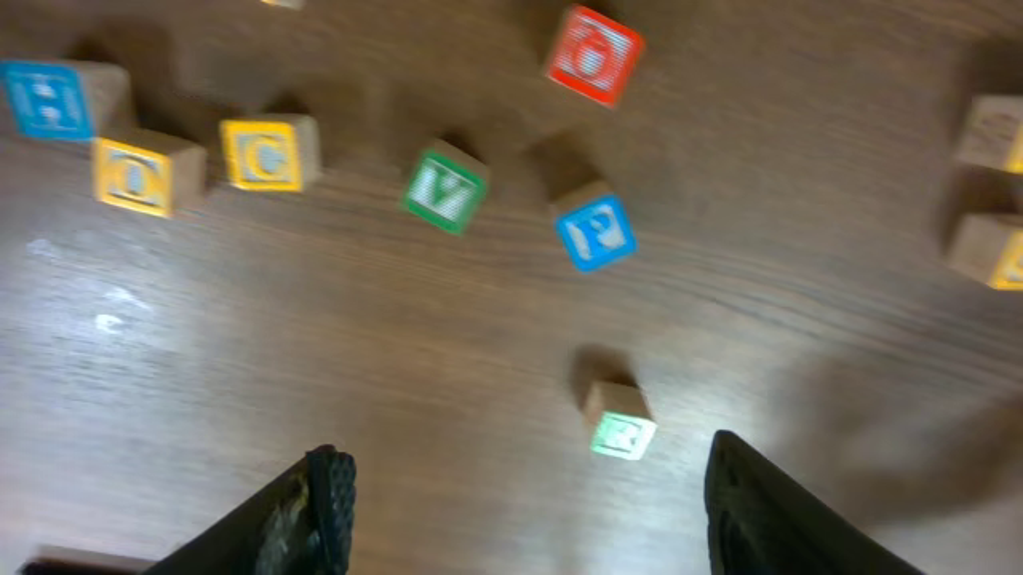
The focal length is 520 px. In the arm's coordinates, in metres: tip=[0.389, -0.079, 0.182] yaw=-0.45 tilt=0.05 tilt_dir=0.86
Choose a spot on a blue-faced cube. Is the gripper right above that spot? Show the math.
Blue-faced cube: pixel (69, 96)
Going straight down, the gripper lands at: (508, 206)
Offset right in the picture ~ -0.187 m
Offset up in the picture ~ 0.056 m
Picture right, in the arm's axes = (cos(yaw), sin(yaw)) = (cos(-0.45), sin(-0.45)) = (0.900, -0.435)
Picture up, in the arm's axes = (-sin(yaw), cos(yaw)) = (0.435, 0.900)
Move = offset right * picture right + offset up * picture up = -0.187 * (0.900, -0.435) + 0.056 * (0.435, 0.900) = (-0.144, 0.132) m
Target = tip + move = (0.389, -0.079) + (-0.144, 0.132) = (0.245, 0.053) m
Distance to move = sqrt((-0.144)**2 + 0.132**2) = 0.195 m
Lined up (within 0.02 m)? 0.195 >= 0.02, so no
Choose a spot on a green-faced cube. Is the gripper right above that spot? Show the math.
Green-faced cube: pixel (449, 182)
Going straight down, the gripper lands at: (508, 206)
Offset right in the picture ~ -0.027 m
Offset up in the picture ~ 0.019 m
Picture right, in the arm's axes = (cos(yaw), sin(yaw)) = (cos(-0.45), sin(-0.45)) = (0.900, -0.435)
Picture up, in the arm's axes = (-sin(yaw), cos(yaw)) = (0.435, 0.900)
Move = offset right * picture right + offset up * picture up = -0.027 * (0.900, -0.435) + 0.019 * (0.435, 0.900) = (-0.016, 0.029) m
Target = tip + move = (0.389, -0.079) + (-0.016, 0.029) = (0.373, -0.050) m
Distance to move = sqrt((-0.016)**2 + 0.029**2) = 0.033 m
Lined up (within 0.02 m)? 0.033 >= 0.02, so no
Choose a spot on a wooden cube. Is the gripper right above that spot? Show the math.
Wooden cube: pixel (147, 162)
Going straight down, the gripper lands at: (508, 206)
Offset right in the picture ~ -0.162 m
Offset up in the picture ~ 0.029 m
Picture right, in the arm's axes = (cos(yaw), sin(yaw)) = (cos(-0.45), sin(-0.45)) = (0.900, -0.435)
Picture up, in the arm's axes = (-sin(yaw), cos(yaw)) = (0.435, 0.900)
Move = offset right * picture right + offset up * picture up = -0.162 * (0.900, -0.435) + 0.029 * (0.435, 0.900) = (-0.133, 0.097) m
Target = tip + move = (0.389, -0.079) + (-0.133, 0.097) = (0.256, 0.018) m
Distance to move = sqrt((-0.133)**2 + 0.097**2) = 0.165 m
Lined up (within 0.02 m)? 0.165 >= 0.02, so no
